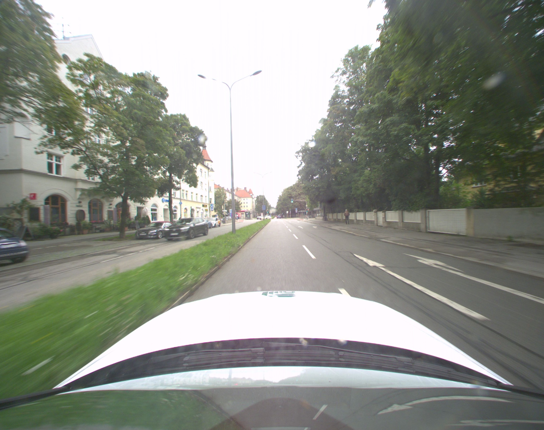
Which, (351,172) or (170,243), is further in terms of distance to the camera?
(351,172)

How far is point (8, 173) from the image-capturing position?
52.5 ft

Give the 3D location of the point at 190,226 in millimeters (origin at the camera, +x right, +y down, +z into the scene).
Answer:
(-6240, 937, 14897)

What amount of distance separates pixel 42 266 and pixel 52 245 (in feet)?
26.2

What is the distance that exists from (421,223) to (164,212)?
3829 cm

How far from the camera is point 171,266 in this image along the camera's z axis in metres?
4.57

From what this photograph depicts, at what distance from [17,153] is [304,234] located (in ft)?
76.1

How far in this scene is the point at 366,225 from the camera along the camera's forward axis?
21620 mm

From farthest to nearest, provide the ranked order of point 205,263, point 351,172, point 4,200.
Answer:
point 351,172
point 4,200
point 205,263

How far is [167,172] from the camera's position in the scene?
25.4 metres

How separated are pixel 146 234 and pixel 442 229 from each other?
21048 millimetres

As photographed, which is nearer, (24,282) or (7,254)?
(24,282)

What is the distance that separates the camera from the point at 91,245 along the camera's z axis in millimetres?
13159

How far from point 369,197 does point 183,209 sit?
119 ft

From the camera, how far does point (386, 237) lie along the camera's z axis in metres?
12.9

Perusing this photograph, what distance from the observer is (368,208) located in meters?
23.5

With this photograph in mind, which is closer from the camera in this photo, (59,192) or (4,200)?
(4,200)

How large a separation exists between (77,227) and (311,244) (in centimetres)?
2250

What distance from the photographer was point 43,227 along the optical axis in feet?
52.0

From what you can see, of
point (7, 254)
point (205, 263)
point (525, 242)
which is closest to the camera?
point (205, 263)

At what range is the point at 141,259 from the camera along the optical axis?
7780mm

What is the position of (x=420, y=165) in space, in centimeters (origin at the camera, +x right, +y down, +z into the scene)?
(1008, -329, 1415)

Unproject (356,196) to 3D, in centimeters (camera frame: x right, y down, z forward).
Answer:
(915, -198, 2318)
